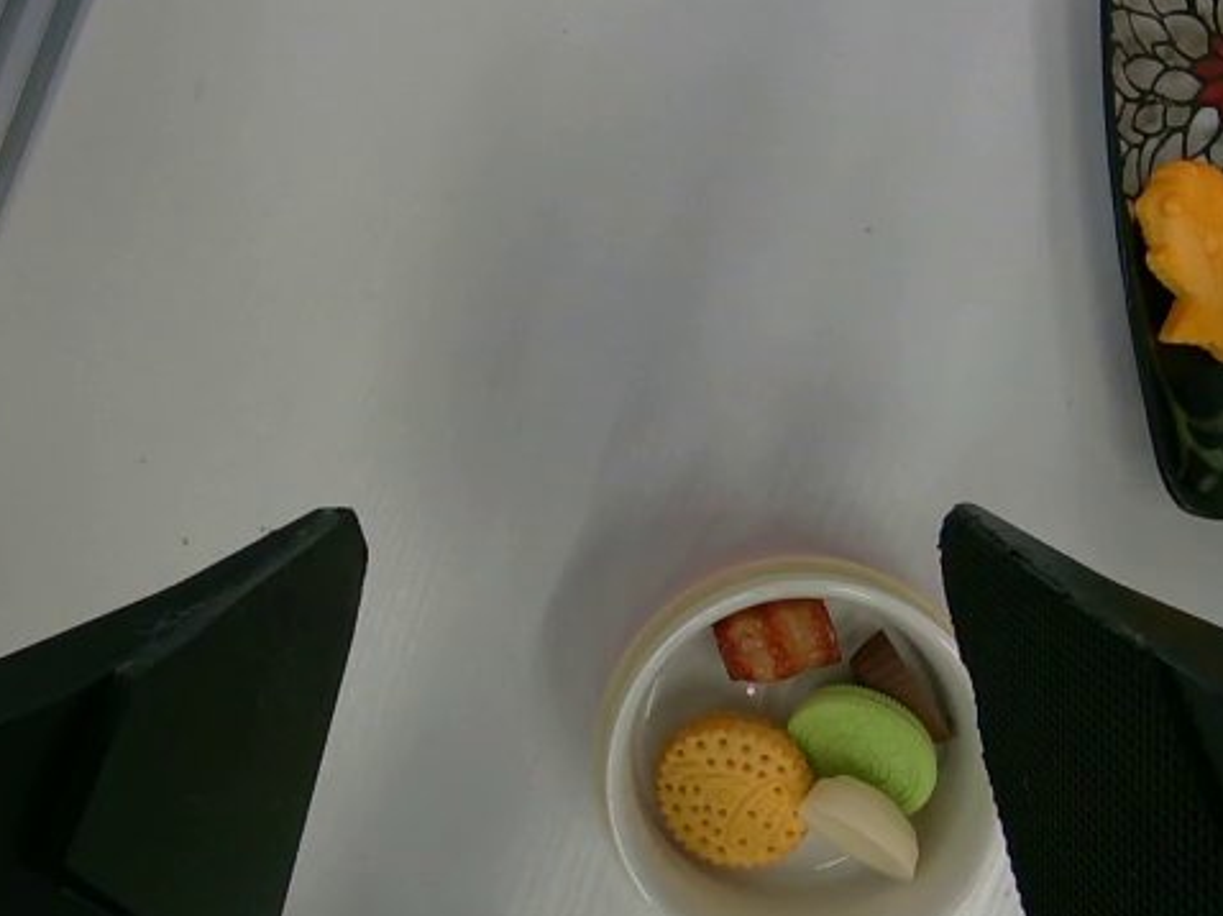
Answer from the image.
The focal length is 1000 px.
Query: how long the green macaron in real life
Result: 4.2 cm.
Query: What is the distance between the lunch box at pixel [658, 802] and the orange cookie at pixel [733, 786], measured point to point?
Result: 2.4 cm.
